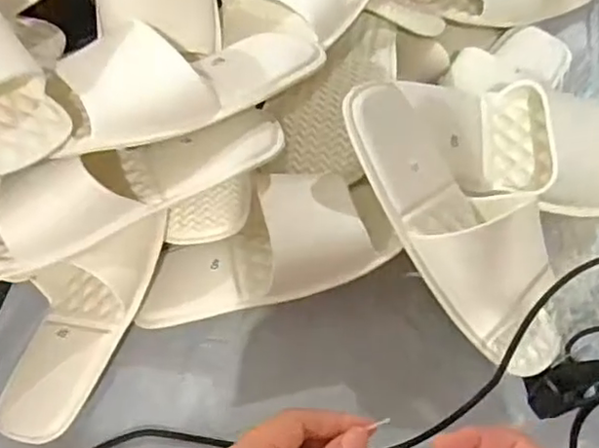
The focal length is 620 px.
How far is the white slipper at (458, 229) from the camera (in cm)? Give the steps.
Edges: (367, 84), (547, 368)
Real span across the line of sight ≈ 25.5 cm
Apparent span = √((547 − 367)² + (368 − 84)²) = 336 px
Depth = focal length × real span / apparent span = 620 × 25.5 / 336 = 47.1 cm
